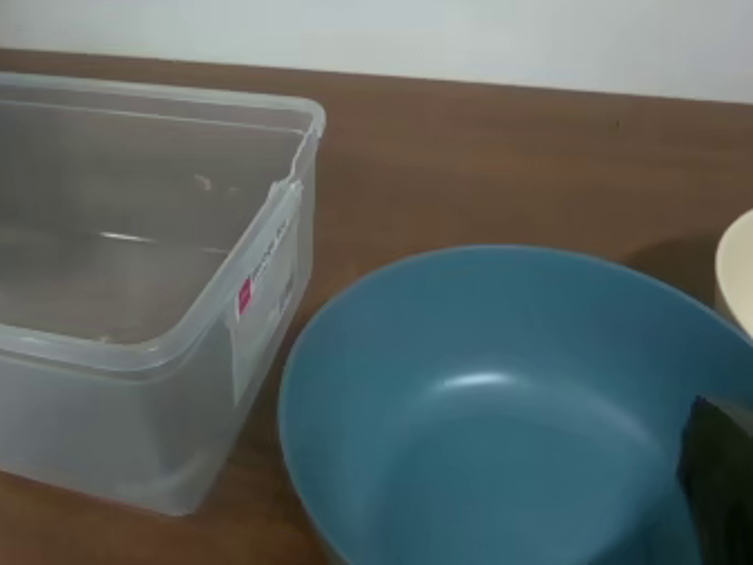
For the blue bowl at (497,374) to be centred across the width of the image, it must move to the left.
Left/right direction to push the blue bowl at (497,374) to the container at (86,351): left.
